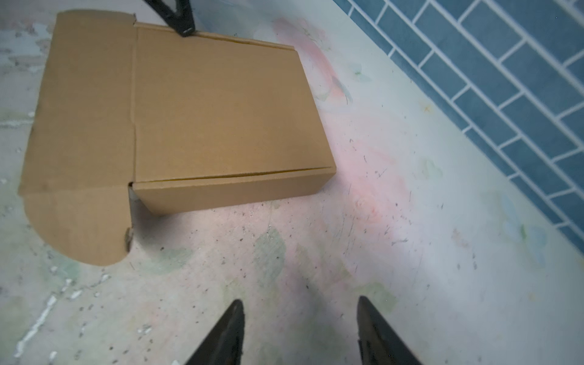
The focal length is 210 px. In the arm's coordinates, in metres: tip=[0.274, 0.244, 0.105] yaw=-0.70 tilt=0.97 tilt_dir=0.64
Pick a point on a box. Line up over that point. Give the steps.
Box: pixel (189, 119)
Spot straight below the gripper: (259, 305)
Offset right in the picture ~ -0.074 m
Offset up in the picture ~ 0.121 m
Picture right, in the arm's axes = (cos(yaw), sin(yaw)) = (cos(-0.70), sin(-0.70)) = (0.765, -0.644)
Picture up, in the arm's axes = (-sin(yaw), cos(yaw)) = (0.644, 0.765)
Move = offset right * picture right + offset up * picture up = -0.074 * (0.765, -0.644) + 0.121 * (0.644, 0.765) = (0.021, 0.140) m
New position = tip + move = (0.274, 0.244) + (0.021, 0.140) = (0.295, 0.384) m
Length of the move = sqrt(0.021**2 + 0.140**2) = 0.142 m
Lined up before moving (within 0.02 m)? 0.142 >= 0.02, so no
